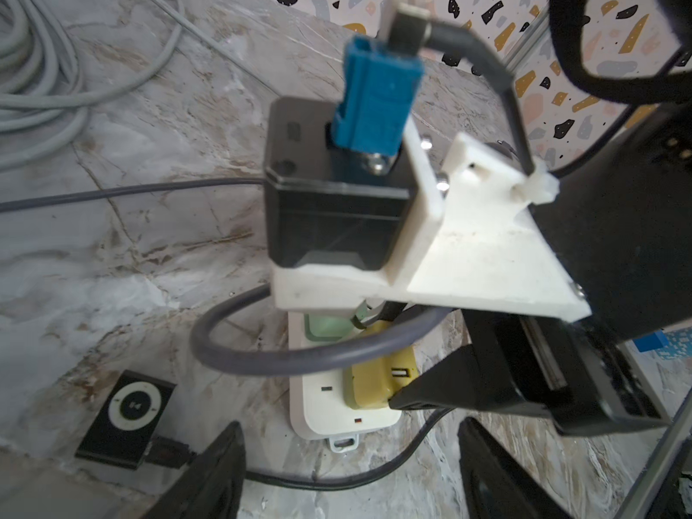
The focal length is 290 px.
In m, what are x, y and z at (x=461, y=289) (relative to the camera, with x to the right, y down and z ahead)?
(0.032, 0.008, 0.079)

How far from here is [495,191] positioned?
0.09m

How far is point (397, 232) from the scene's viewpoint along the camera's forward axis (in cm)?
6.9

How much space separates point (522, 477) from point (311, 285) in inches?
2.56

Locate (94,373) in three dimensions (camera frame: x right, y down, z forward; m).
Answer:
(-0.141, 0.060, 0.163)

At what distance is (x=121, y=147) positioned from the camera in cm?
23.4

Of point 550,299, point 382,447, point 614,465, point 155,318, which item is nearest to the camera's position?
point 550,299

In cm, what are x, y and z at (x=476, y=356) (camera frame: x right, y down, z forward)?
(4.7, 3.3, 10.3)

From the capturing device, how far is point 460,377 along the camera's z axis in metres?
0.11

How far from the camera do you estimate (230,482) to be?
0.08m

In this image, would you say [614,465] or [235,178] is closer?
[235,178]

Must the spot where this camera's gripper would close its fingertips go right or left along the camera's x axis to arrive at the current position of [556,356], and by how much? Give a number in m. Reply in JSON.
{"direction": "right", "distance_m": 0.064}

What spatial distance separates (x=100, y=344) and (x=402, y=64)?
20.9 centimetres

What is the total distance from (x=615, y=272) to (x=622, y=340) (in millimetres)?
19

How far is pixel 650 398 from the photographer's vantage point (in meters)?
0.09

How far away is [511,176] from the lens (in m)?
0.09

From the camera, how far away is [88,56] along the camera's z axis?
261mm

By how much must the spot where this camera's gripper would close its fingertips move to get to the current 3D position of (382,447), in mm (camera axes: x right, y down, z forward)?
(26, 77, 118)

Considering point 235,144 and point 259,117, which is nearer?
point 235,144

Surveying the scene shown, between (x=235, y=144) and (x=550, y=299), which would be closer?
(x=550, y=299)

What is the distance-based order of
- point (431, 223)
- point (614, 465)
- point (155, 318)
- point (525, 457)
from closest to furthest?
point (431, 223) < point (155, 318) < point (525, 457) < point (614, 465)

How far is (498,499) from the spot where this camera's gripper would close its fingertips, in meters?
0.04

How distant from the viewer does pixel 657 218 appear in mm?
79

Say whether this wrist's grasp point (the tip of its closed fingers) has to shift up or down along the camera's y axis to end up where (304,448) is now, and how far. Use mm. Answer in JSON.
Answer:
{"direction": "down", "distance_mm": 63}

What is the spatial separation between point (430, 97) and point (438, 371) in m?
0.54

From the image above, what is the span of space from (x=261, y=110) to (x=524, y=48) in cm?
69.9

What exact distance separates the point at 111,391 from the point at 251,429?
0.261 feet
